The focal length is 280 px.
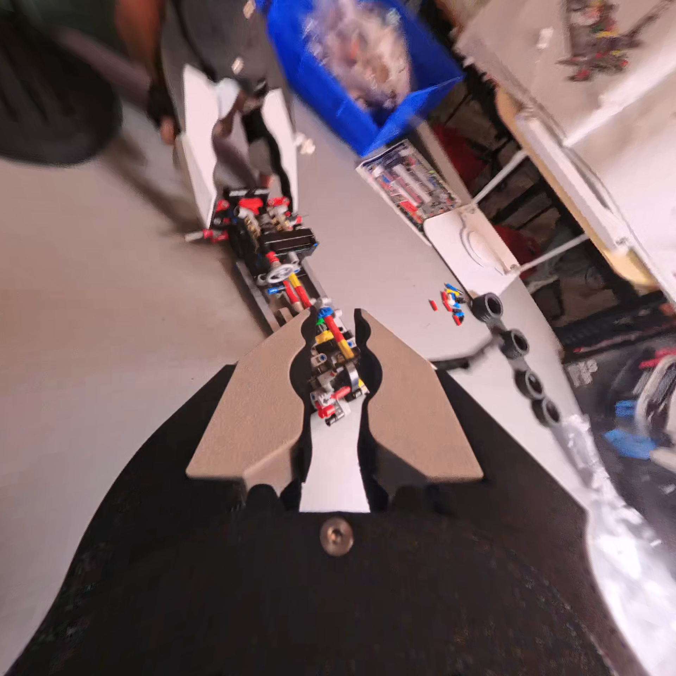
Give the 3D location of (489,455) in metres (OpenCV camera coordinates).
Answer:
(0.036, 0.028, 0.067)

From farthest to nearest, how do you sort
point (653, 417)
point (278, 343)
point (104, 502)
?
point (653, 417) > point (278, 343) > point (104, 502)

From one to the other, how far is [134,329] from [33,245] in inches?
3.33

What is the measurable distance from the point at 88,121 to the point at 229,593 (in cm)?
34.0

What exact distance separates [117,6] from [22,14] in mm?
111

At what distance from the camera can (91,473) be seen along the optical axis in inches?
6.52

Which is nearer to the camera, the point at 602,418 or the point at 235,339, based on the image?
the point at 235,339

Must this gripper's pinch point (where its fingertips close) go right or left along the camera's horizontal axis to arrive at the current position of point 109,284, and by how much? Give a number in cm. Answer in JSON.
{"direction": "left", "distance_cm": 16.7}

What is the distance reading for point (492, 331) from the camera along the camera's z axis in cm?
43.1

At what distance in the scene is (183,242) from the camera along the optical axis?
9.76 inches

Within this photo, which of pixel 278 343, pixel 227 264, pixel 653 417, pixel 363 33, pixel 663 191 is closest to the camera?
pixel 278 343

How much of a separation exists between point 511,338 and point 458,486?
16.19 inches

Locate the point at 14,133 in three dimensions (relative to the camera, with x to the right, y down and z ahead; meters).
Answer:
(-0.227, -0.143, 0.199)

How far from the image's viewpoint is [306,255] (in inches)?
10.39

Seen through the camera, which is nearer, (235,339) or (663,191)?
(235,339)

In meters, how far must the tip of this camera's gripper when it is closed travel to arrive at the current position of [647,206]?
0.411

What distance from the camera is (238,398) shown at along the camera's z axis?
83 millimetres

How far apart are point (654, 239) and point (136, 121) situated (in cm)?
56.9

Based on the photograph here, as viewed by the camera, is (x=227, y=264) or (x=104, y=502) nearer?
(x=104, y=502)

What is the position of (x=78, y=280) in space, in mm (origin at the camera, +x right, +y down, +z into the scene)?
(-182, -40, 200)

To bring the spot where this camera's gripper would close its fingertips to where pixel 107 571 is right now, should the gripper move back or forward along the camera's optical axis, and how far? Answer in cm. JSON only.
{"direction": "back", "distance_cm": 10.4}

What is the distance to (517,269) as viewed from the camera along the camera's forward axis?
0.490 meters

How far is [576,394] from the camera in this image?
1.529 ft

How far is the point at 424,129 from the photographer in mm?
605

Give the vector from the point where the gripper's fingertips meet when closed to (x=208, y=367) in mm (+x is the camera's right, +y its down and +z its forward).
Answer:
(-100, 37, 66)

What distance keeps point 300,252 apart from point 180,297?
10.7 cm

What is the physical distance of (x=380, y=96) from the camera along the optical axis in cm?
41.0
